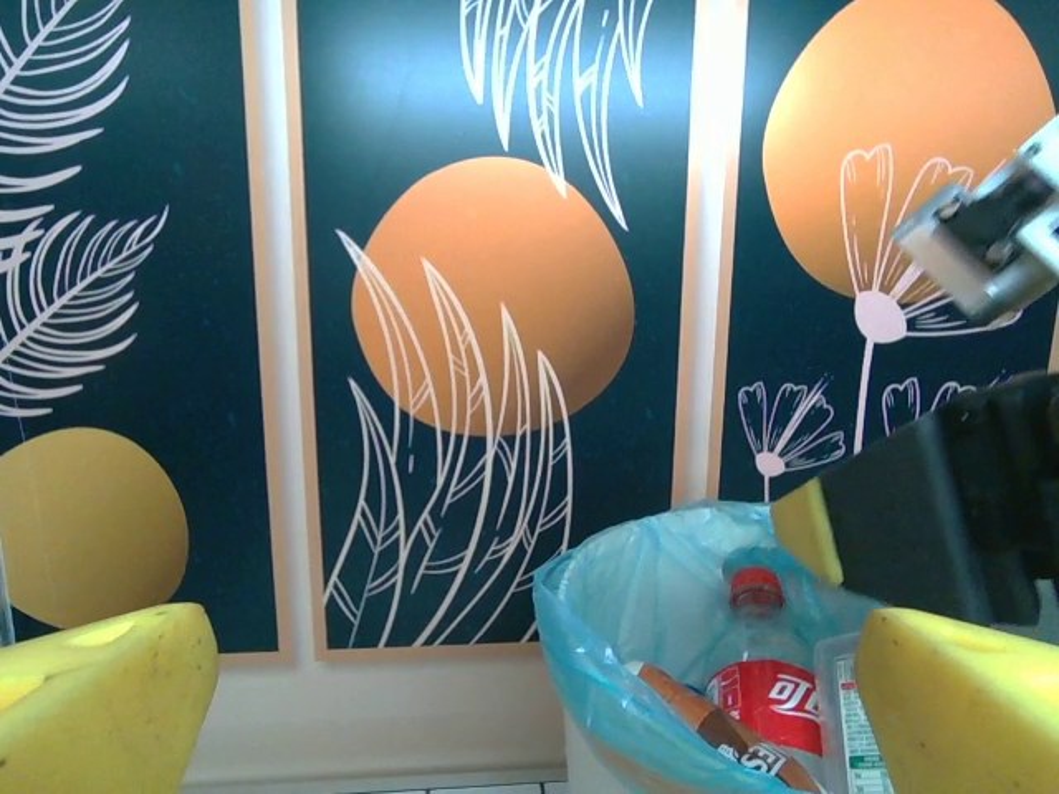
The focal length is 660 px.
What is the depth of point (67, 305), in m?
0.509
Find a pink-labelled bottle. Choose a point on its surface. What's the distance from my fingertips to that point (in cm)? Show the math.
Where the fingertips would meet: pixel (536, 639), depth ~ 9.4 cm
Pink-labelled bottle: pixel (763, 685), depth ~ 32.1 cm
Forward = object depth - fingertip depth = 32.1 - 9.4 = 22.7 cm
Right of the fingertips ~ 11.6 cm
Down from the fingertips ~ 10.6 cm
Distance = sqrt(forward**2 + right**2 + down**2) = sqrt(22.7**2 + 11.6**2 + 10.6**2) = 27.6 cm
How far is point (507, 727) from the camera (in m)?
0.611
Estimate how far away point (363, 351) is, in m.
0.537
